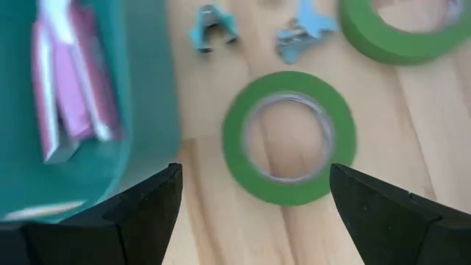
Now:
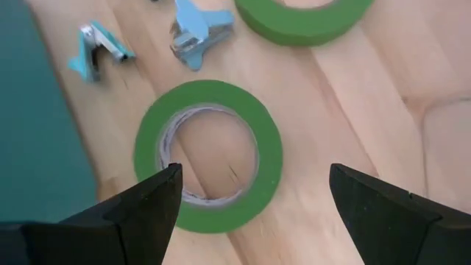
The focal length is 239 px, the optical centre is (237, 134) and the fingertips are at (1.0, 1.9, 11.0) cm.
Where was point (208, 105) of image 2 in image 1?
[297, 95]
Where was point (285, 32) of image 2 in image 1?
[382, 48]
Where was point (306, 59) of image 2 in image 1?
[390, 76]
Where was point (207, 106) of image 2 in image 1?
[296, 95]
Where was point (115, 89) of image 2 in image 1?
[216, 64]
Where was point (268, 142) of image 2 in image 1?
[345, 139]
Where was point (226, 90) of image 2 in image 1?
[318, 85]
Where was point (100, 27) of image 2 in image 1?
[219, 9]
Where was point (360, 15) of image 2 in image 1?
[451, 47]
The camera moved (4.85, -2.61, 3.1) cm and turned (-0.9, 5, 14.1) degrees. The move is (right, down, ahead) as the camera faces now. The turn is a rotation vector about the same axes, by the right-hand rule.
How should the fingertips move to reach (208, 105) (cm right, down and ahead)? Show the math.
Same point in image 1: (297, 95)
Lens distortion: small
Without the rotation = (297, 95) rotated by (0.9, -5, -14.1) degrees = (264, 81)
Parallax in x = 264 - 208 = 56 px
Pixels from centre = 264 - 237 = 27 px
Depth = (focal length · move right - pixels from centre · move ahead) / parallax = (239 · 4.85 - 27 · 3.1) / 56 = (1159.15 - 83.7) / 56 = 1075.45 / 56 = 19.2 cm
Right of the camera = (x - centre x) · depth / focal length = (208 - 237) · 19.2 / 239 = -2.3 cm
Down from the camera = (y - centre y) · depth / focal length = (105 - 134) · 19.2 / 239 = -2.3 cm
From the fingertips = (right, down, depth) - fingertips = (-2.3, -2.3, 19.2) - (1.0, 1.9, 11.0) = (-3.3, -4.2, 8.2) cm
Between the fingers? no
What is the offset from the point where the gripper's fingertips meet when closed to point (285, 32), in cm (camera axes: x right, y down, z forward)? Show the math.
Same point in image 1: (382, 48)
Lens distortion: small
Without the rotation = (382, 48) rotated by (0.9, -5, -14.1) degrees = (332, 18)
Parallax in x = 332 - 285 = 47 px
Pixels from centre = 332 - 237 = 95 px
Depth = (focal length · move right - pixels from centre · move ahead) / parallax = (239 · 4.85 - 95 · 3.1) / 47 = (1159.15 - 294.5) / 47 = 864.65 / 47 = 18.4 cm
Right of the camera = (x - centre x) · depth / focal length = (285 - 237) · 18.4 / 239 = 3.7 cm
Down from the camera = (y - centre y) · depth / focal length = (32 - 134) · 18.4 / 239 = -7.9 cm
From the fingertips = (right, down, depth) - fingertips = (3.7, -7.9, 18.4) - (1.0, 1.9, 11.0) = (2.7, -9.8, 7.4) cm
Between the fingers? no
